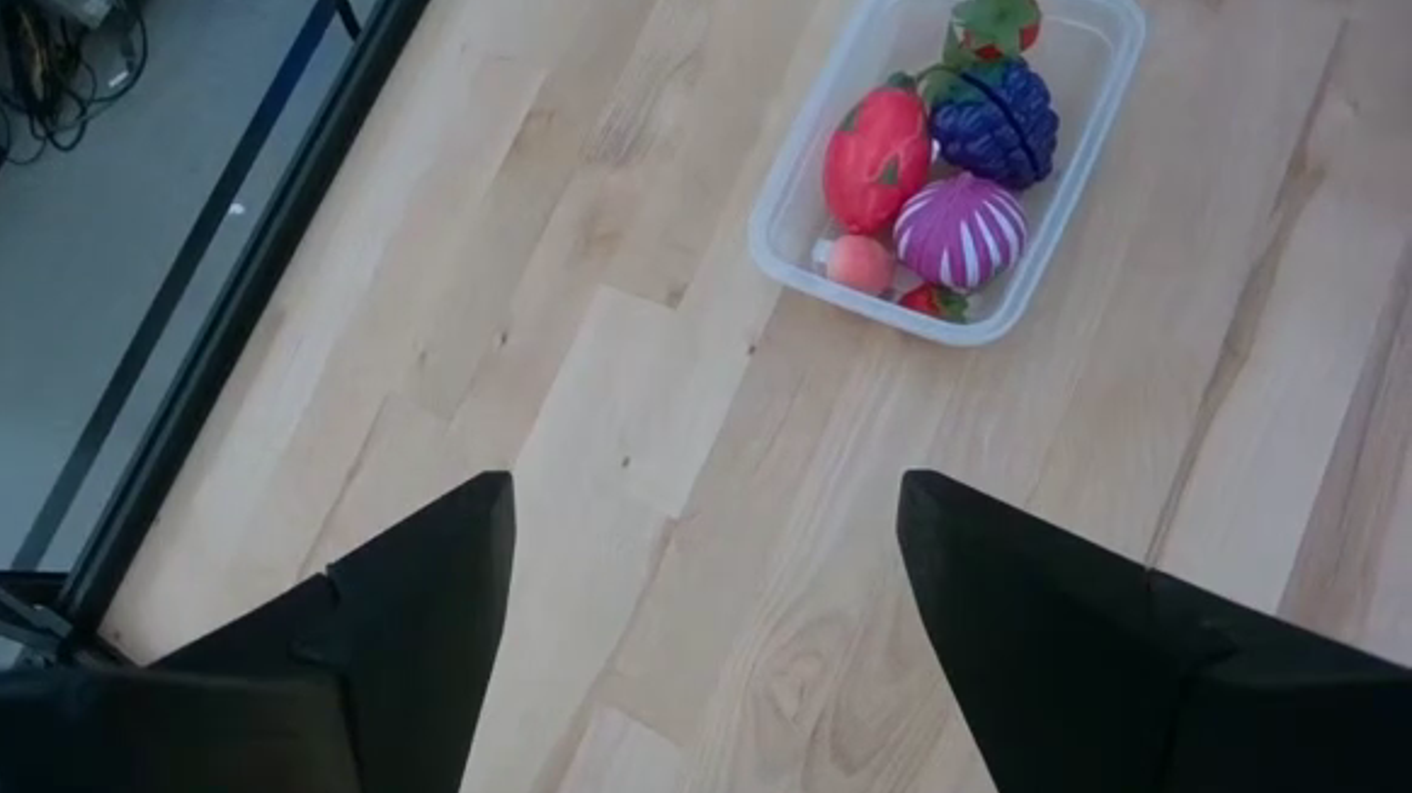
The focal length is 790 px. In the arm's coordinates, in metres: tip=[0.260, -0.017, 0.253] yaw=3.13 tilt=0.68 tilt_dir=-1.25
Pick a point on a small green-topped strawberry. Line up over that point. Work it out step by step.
Small green-topped strawberry: pixel (1000, 15)
Spot straight below the gripper: (816, 575)
Error right in the image ≈ 0.094 m
Error up in the image ≈ 0.227 m
Image right, in the arm's axes = (cos(yaw), sin(yaw)) = (cos(3.13), sin(3.13)) = (-1.000, 0.012)
Image up, in the arm's axes = (-sin(yaw), cos(yaw)) = (-0.012, -1.000)
Move = error right * image right + error up * image up = 0.094 * (-1.000, 0.012) + 0.227 * (-0.012, -1.000) = (-0.097, -0.226) m
Goal = tip + move = (0.260, -0.017) + (-0.097, -0.226) = (0.163, -0.243) m
Length of the move = sqrt((-0.097)^2 + (-0.226)^2) = 0.246 m
Lined up already (within 0.02 m)? 0.246 >= 0.02, so no
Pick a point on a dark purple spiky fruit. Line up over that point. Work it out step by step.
Dark purple spiky fruit: pixel (993, 124)
Spot straight below the gripper: (816, 575)
Error right in the image ≈ 0.088 m
Error up in the image ≈ 0.183 m
Image right, in the arm's axes = (cos(yaw), sin(yaw)) = (cos(3.13), sin(3.13)) = (-1.000, 0.012)
Image up, in the arm's axes = (-sin(yaw), cos(yaw)) = (-0.012, -1.000)
Move = error right * image right + error up * image up = 0.088 * (-1.000, 0.012) + 0.183 * (-0.012, -1.000) = (-0.090, -0.182) m
Goal = tip + move = (0.260, -0.017) + (-0.090, -0.182) = (0.170, -0.199) m
Length of the move = sqrt((-0.090)^2 + (-0.182)^2) = 0.203 m
Lined up already (within 0.02 m)? 0.203 >= 0.02, so no
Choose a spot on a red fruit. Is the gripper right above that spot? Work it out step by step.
Red fruit: pixel (881, 146)
Spot straight below the gripper: (816, 575)
Error right in the image ≈ 0.042 m
Error up in the image ≈ 0.183 m
Image right, in the arm's axes = (cos(yaw), sin(yaw)) = (cos(3.13), sin(3.13)) = (-1.000, 0.012)
Image up, in the arm's axes = (-sin(yaw), cos(yaw)) = (-0.012, -1.000)
Move = error right * image right + error up * image up = 0.042 * (-1.000, 0.012) + 0.183 * (-0.012, -1.000) = (-0.044, -0.182) m
Goal = tip + move = (0.260, -0.017) + (-0.044, -0.182) = (0.216, -0.199) m
Length of the move = sqrt((-0.044)^2 + (-0.182)^2) = 0.187 m
Lined up (within 0.02 m)? 0.187 >= 0.02, so no
